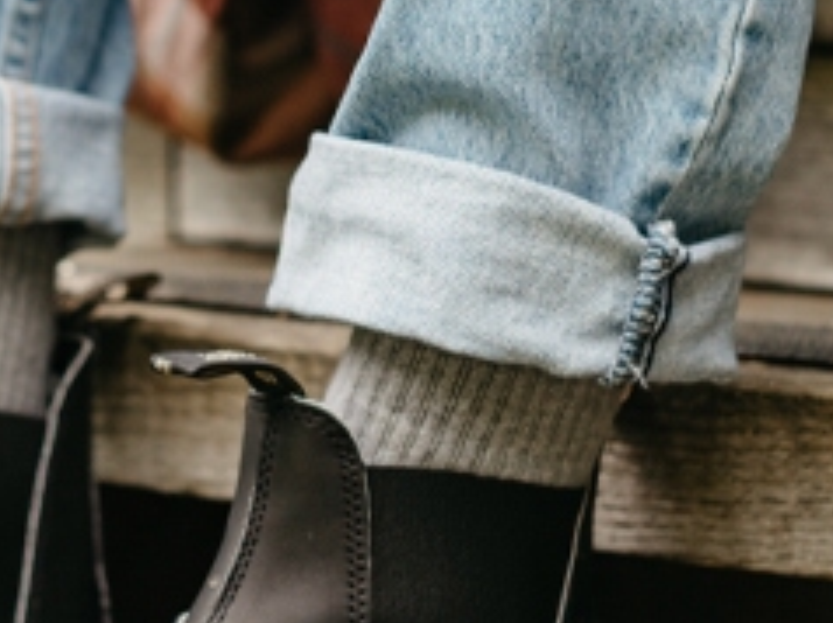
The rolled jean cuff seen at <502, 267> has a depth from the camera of 4 ft.
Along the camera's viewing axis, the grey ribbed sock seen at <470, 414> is 4 ft out.
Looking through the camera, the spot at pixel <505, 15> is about 4 ft away.
